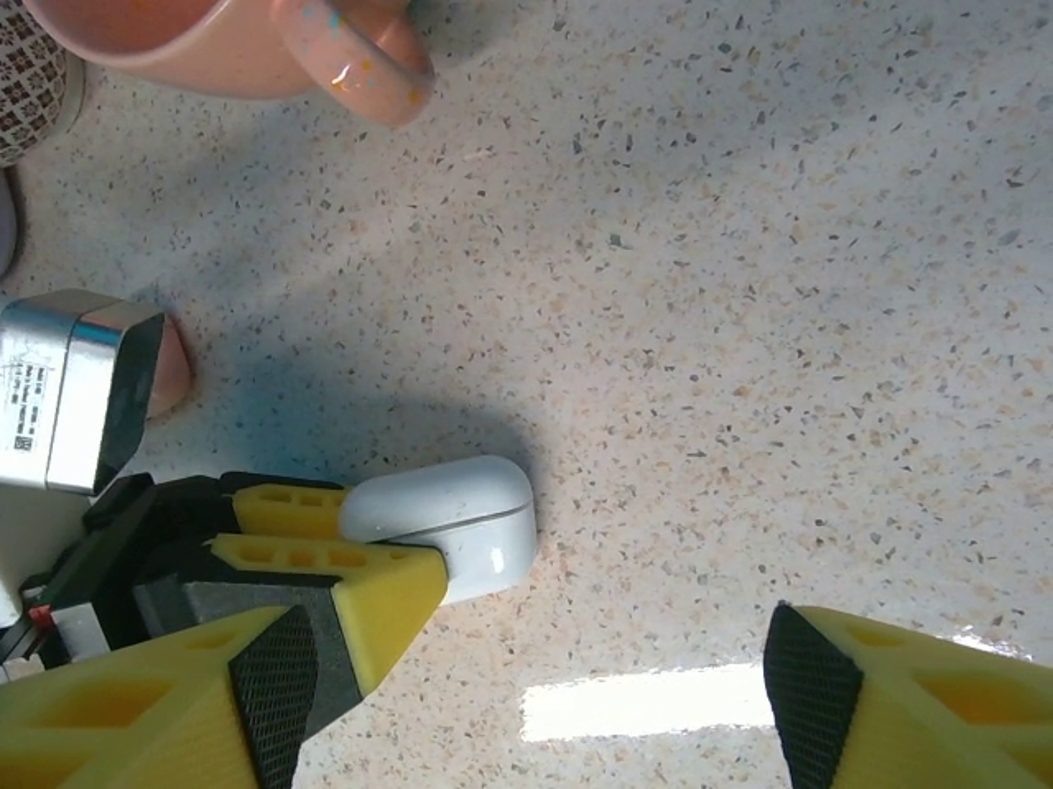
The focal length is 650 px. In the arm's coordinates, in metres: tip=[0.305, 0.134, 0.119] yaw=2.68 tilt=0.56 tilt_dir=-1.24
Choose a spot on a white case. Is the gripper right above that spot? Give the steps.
White case: pixel (453, 518)
Spot straight below the gripper: (685, 490)
Offset right in the picture ≈ -0.062 m
Offset up in the picture ≈ -0.007 m
Picture right, in the arm's axes = (cos(yaw), sin(yaw)) = (cos(2.68), sin(2.68)) = (-0.895, 0.445)
Picture up, in the arm's axes = (-sin(yaw), cos(yaw)) = (-0.445, -0.895)
Move = offset right * picture right + offset up * picture up = -0.062 * (-0.895, 0.445) + (-0.007) * (-0.445, -0.895) = (0.059, -0.021) m
Goal = tip + move = (0.305, 0.134) + (0.059, -0.021) = (0.364, 0.113) m
Distance to move = sqrt(0.059^2 + (-0.021)^2) = 0.063 m
Lined up (within 0.02 m)? 0.063 >= 0.02, so no
